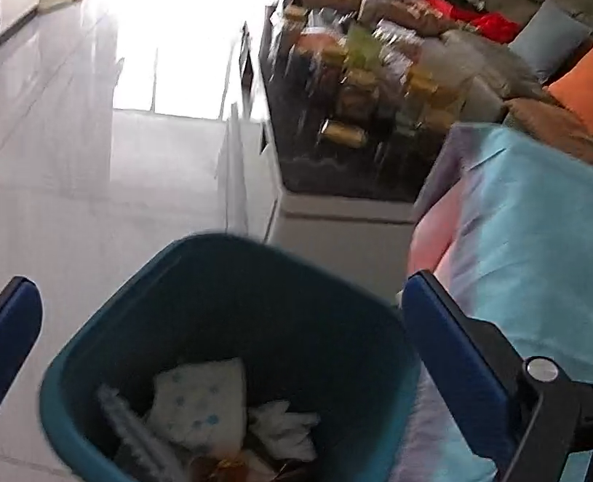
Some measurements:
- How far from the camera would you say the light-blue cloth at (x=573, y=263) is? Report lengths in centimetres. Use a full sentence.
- The z-distance from the camera to the light-blue cloth at (x=573, y=263) is 30.2 centimetres.
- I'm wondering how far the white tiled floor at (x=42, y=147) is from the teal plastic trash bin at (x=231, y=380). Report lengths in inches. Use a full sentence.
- Measured in 3D, the distance from the teal plastic trash bin at (x=231, y=380) to the white tiled floor at (x=42, y=147) is 52.4 inches.
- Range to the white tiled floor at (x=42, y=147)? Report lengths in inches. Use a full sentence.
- The distance between the lens and the white tiled floor at (x=42, y=147) is 52.5 inches.
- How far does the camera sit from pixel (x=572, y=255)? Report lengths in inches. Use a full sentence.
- Along the camera's viewing axis, pixel (x=572, y=255) is 12.2 inches out.
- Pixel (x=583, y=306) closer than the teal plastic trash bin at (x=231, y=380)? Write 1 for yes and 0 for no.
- 1
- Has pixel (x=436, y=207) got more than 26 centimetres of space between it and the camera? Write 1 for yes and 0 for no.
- 1
